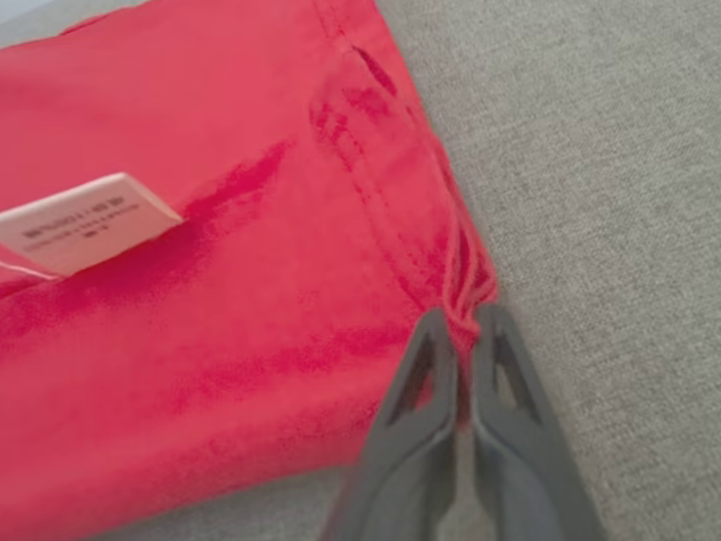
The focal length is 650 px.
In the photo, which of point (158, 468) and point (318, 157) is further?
point (318, 157)

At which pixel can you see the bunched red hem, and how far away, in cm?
(381, 180), 15.4 cm

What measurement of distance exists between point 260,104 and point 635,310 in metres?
0.119

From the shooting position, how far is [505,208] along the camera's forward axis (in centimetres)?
14.2

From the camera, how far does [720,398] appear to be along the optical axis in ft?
0.339

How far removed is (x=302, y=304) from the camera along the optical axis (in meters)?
0.140

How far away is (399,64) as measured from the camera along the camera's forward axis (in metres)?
0.177

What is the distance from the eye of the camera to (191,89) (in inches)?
7.95

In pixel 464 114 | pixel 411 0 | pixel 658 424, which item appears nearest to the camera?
pixel 658 424

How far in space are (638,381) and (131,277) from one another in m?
0.114

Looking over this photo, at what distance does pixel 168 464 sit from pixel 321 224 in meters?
0.059

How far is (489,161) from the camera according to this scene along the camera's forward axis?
0.152 metres

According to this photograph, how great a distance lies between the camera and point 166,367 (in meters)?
0.140

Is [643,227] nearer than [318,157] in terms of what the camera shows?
Yes

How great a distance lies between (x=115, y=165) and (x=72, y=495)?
0.093 metres

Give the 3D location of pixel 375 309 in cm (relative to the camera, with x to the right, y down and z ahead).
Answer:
(0.3, 0.8, 13.3)

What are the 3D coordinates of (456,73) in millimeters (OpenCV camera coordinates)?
(26, -54, 177)

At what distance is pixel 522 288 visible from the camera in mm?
128
